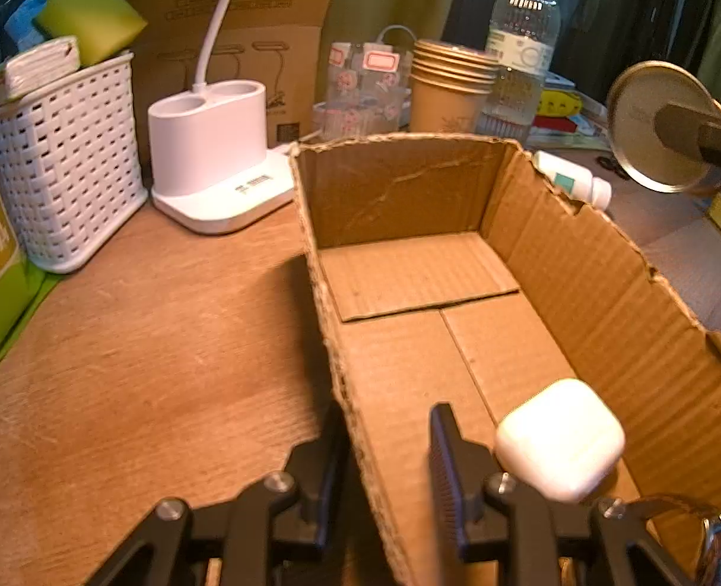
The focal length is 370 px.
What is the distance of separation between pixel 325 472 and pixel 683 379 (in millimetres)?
135

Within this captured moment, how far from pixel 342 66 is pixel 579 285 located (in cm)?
21.4

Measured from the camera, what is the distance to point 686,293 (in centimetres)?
22.8

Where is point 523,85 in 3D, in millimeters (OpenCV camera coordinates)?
(142, -191, 267)

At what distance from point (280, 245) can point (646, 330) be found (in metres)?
0.192

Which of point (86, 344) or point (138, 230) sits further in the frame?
point (138, 230)

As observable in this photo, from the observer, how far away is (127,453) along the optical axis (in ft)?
0.367

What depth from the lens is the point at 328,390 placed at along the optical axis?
143 millimetres

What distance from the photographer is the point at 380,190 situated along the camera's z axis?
18.8 centimetres

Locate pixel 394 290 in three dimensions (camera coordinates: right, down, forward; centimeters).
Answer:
(1.7, -0.2, 18.4)

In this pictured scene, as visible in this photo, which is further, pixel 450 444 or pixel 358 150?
pixel 358 150

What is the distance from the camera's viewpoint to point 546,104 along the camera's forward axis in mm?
398

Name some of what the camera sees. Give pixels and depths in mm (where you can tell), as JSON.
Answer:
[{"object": "open cardboard box", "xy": [614, 297], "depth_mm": 131}, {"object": "white basket", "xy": [62, 161]}, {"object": "white earbud case", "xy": [561, 439], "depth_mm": 106}]

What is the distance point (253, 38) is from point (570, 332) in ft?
0.968

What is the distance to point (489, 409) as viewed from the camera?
0.141 meters

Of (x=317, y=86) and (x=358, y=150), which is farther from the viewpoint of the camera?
(x=317, y=86)

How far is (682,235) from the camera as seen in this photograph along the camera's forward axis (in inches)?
12.28

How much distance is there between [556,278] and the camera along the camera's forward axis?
0.165 m
